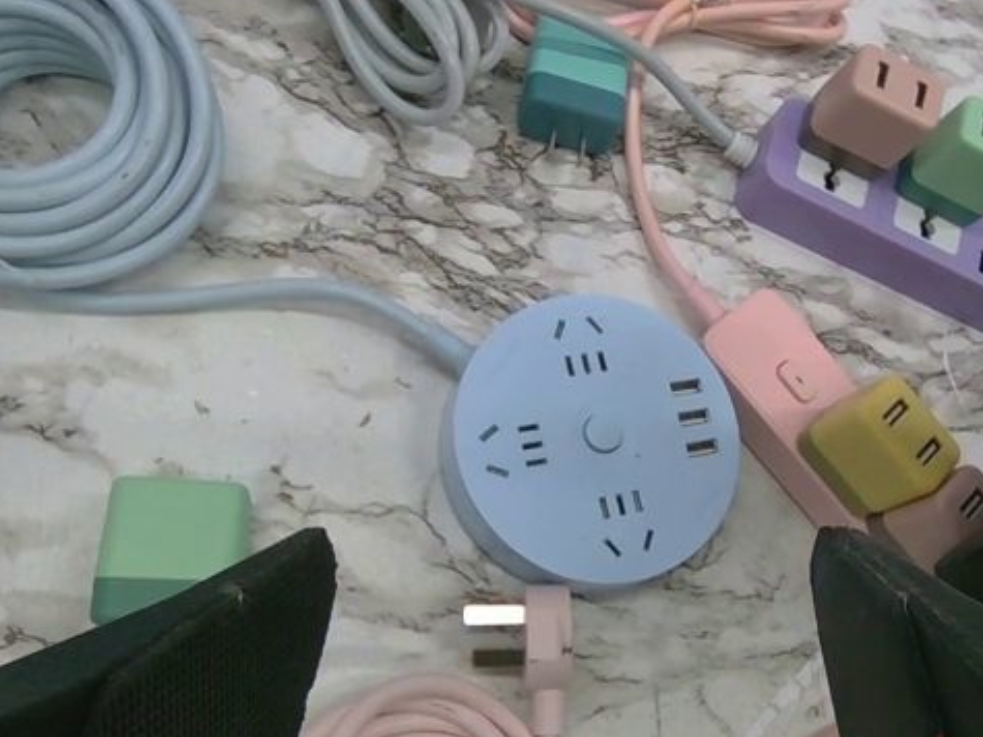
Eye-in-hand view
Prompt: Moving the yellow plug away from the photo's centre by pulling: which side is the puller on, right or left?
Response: Right.

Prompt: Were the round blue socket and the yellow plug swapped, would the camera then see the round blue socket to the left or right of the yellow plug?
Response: Right.

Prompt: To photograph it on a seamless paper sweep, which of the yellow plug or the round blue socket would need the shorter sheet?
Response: The yellow plug.

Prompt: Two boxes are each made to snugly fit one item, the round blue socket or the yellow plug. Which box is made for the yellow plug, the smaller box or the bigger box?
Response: The smaller box.

